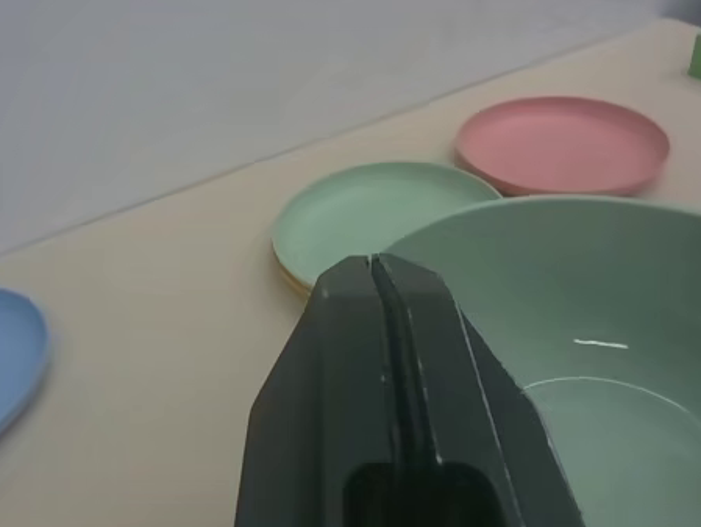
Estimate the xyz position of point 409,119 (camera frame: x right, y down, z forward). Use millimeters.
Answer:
(70, -171, 730)

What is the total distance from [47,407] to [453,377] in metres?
0.419

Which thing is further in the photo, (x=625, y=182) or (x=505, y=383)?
(x=625, y=182)

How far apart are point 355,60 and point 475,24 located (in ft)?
0.539

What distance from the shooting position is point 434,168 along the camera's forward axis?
590 mm

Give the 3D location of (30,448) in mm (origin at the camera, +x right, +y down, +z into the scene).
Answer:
(-204, 118, 388)

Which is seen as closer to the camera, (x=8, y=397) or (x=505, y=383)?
(x=505, y=383)

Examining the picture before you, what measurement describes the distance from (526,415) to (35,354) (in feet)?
1.498

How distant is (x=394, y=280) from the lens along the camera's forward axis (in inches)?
3.12

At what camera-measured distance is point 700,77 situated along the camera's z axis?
0.782 metres

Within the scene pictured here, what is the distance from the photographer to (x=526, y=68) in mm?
805

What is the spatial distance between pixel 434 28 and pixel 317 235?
31.1 centimetres

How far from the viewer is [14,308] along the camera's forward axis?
490mm

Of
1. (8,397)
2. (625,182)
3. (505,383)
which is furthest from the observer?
(625,182)

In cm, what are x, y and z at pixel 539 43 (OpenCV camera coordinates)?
(24.2, -28.3, 78.4)

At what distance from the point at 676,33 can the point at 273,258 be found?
71.9 cm

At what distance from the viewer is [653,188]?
56.9cm

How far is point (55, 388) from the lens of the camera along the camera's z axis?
428 mm

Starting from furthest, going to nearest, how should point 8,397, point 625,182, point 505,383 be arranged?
point 625,182, point 8,397, point 505,383

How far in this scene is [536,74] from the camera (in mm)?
814

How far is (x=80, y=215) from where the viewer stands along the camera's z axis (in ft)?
1.994

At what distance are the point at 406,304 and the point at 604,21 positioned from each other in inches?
34.65
